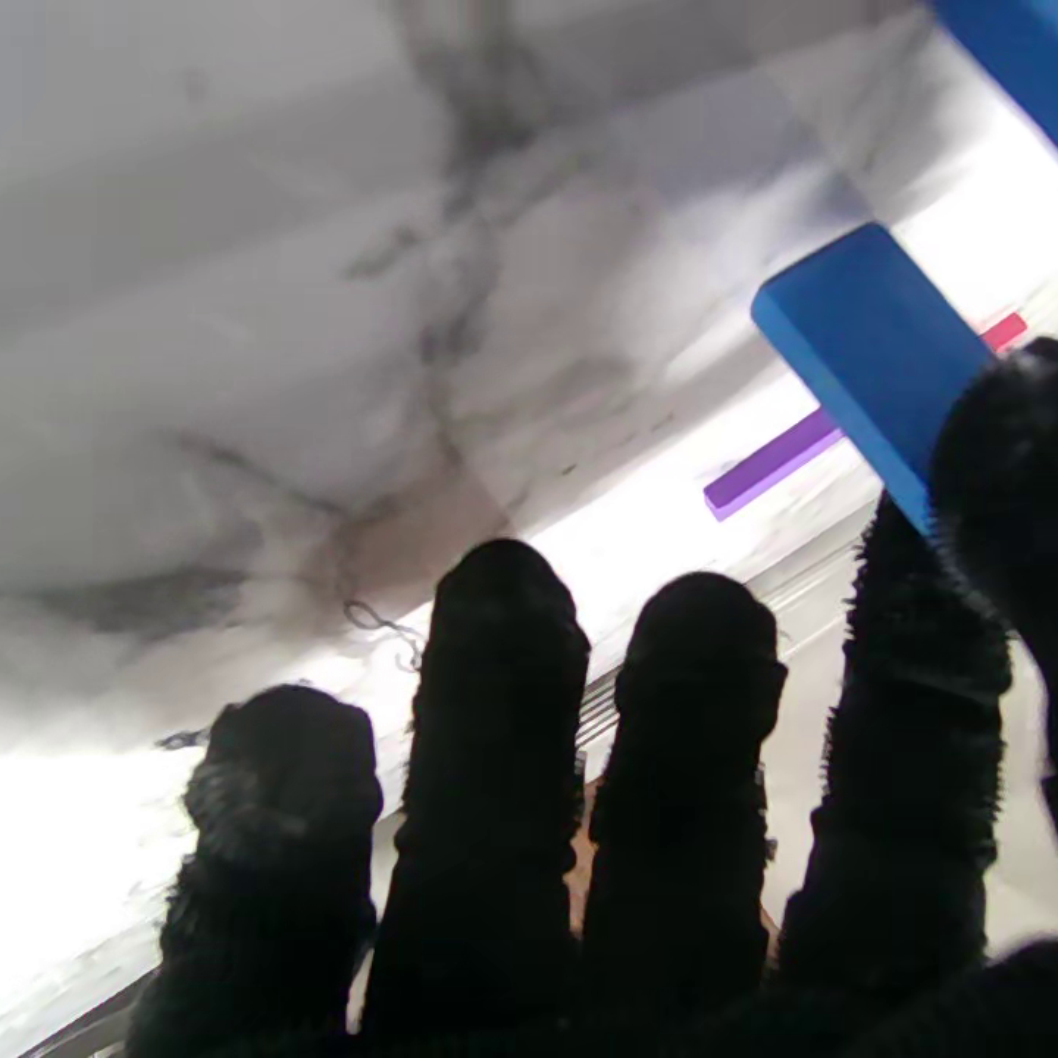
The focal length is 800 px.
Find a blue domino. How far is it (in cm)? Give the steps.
Position in the image: (855, 318)
Endpoints: (832, 417), (960, 316)
Apparent size = sqrt((960 - 832)^2 + (417 - 316)^2) = 163 px
True size ≈ 2.0 cm
Depth = focal length * true size / apparent size = 800 * 2.0 / 163 = 9.8 cm
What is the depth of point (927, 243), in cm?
12.4
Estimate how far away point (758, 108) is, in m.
0.064
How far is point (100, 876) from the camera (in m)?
0.167
